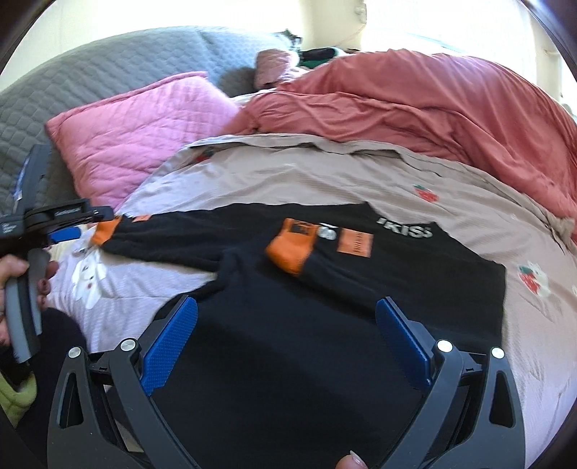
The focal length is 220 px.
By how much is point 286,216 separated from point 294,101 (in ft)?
1.512

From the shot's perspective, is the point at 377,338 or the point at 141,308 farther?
the point at 141,308

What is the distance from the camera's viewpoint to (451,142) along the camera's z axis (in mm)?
454

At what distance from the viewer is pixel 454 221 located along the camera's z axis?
0.325m

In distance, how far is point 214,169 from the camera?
1.681 ft

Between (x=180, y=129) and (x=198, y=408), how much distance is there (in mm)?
729

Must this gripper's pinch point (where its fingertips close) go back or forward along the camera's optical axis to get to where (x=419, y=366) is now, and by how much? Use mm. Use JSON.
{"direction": "back", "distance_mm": 69}

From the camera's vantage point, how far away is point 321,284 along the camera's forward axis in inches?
9.61

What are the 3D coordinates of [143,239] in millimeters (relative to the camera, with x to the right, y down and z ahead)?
(-244, 4, 323)

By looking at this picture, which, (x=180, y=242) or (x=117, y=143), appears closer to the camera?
(x=180, y=242)

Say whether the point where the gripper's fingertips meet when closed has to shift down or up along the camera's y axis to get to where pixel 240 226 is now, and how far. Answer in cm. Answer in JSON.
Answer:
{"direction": "up", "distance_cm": 5.3}

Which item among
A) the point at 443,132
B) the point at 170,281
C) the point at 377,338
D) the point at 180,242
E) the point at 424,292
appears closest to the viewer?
the point at 377,338

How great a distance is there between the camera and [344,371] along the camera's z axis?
168mm

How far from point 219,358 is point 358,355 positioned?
13.3 cm

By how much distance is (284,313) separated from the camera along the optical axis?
223 millimetres

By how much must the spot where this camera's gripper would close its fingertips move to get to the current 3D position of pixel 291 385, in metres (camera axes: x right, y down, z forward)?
(0.003, 0.091, 0.031)

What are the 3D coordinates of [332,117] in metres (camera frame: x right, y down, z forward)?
(0.129, -0.333, 0.544)

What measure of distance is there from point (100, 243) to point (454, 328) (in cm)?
57.0

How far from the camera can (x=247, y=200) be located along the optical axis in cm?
41.6

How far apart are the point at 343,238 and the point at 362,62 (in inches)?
22.95

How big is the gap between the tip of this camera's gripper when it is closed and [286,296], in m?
0.117

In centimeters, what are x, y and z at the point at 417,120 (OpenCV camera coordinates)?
(35.9, -32.0, 46.7)

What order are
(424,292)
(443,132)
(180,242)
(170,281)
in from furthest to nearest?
(443,132) → (180,242) → (170,281) → (424,292)

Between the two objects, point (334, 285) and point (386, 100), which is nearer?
point (334, 285)

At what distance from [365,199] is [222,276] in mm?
281

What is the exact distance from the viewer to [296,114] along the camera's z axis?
0.592 meters

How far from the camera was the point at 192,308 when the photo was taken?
0.352 feet
